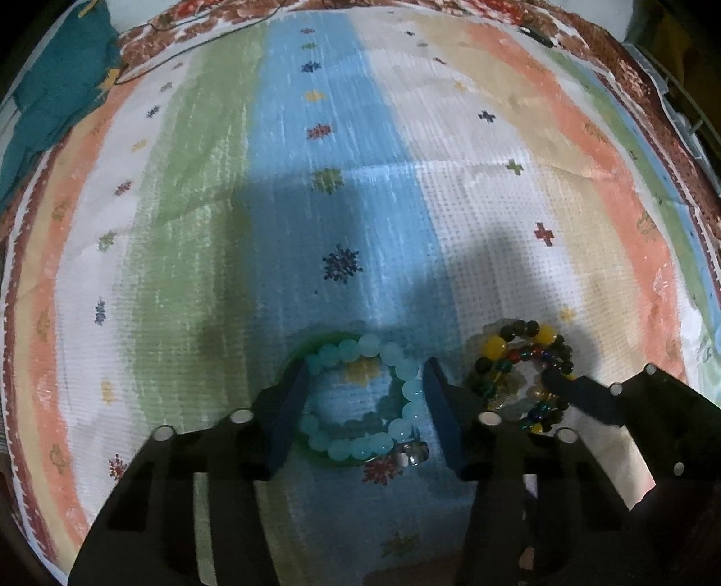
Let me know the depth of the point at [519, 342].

Somewhere near 14.6 cm.

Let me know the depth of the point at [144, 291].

Somewhere near 14.3 cm.

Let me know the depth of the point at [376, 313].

Somewhere near 15.0 cm.

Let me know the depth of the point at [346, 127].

Somewhere near 18.4 cm.

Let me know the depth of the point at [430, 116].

Somewhere near 18.9 cm.

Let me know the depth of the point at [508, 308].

Somewhere near 15.2 cm.

